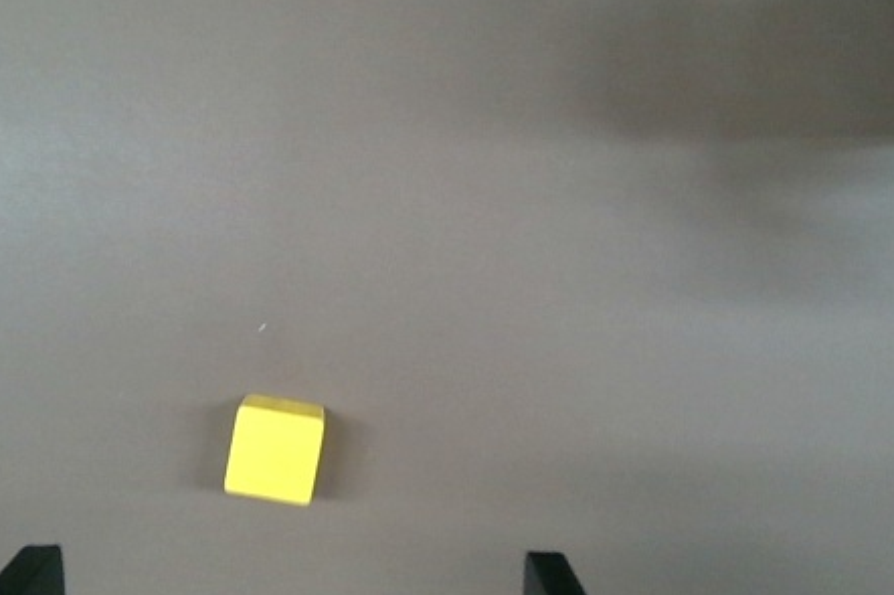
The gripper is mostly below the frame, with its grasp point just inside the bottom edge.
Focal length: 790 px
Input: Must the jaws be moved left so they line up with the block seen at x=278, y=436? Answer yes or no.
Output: Yes.
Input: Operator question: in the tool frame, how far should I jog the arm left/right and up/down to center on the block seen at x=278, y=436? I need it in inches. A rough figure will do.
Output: Move 1 inch to the left and 2 inches down.
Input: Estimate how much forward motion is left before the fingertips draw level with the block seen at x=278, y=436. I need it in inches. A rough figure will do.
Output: That'd be 11 inches.
